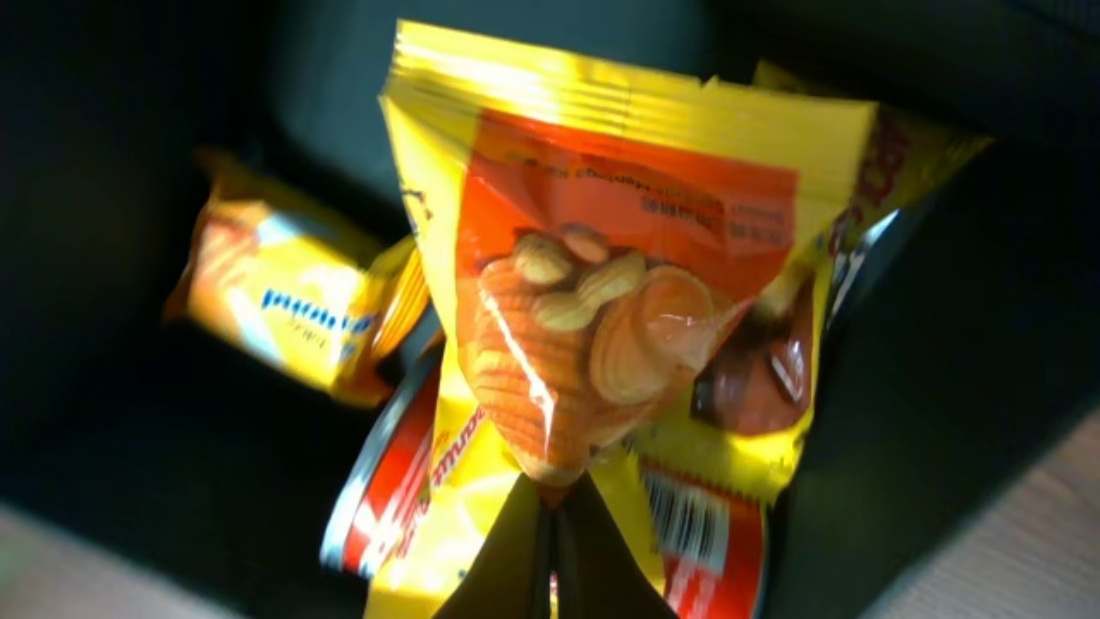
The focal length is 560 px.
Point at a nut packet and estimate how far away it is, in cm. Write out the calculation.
Position in the image: (281, 289)
Endpoints: (192, 234), (406, 333)
Span in the image = √((406 − 192)² + (333 − 234)²) = 236 px
Actual span ≈ 6.7 cm
Depth = focal length × actual span ÷ span in the image = 560 × 6.7 ÷ 236 = 15.9 cm
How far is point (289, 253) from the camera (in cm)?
15.6
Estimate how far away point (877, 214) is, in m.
0.124
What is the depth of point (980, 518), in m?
0.095
